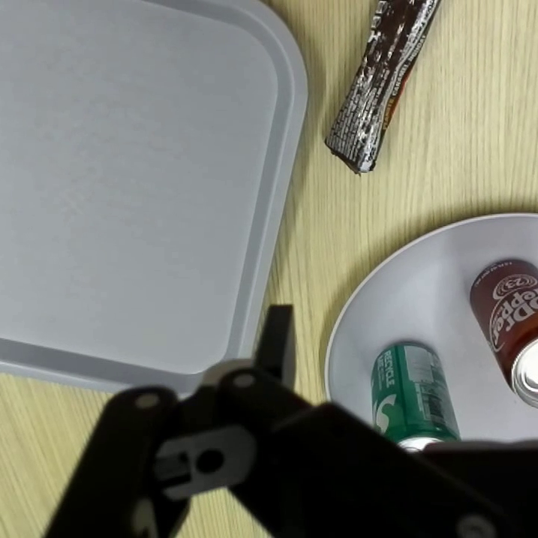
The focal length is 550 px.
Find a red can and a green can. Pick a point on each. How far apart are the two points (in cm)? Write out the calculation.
Red can: pixel (525, 328), depth ≈ 31.5 cm
Green can: pixel (410, 389), depth ≈ 37.1 cm
Difference across the image ≈ 7.6 cm
Depth difference = 37.1 - 31.5 = 5.6 cm
Straight-line distance = sqrt(difference across the image^2 + depth difference^2) = sqrt(7.6^2 + 5.6^2) = 9.4 cm
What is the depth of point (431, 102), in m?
0.353
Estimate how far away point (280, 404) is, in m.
0.105
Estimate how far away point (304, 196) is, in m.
0.380
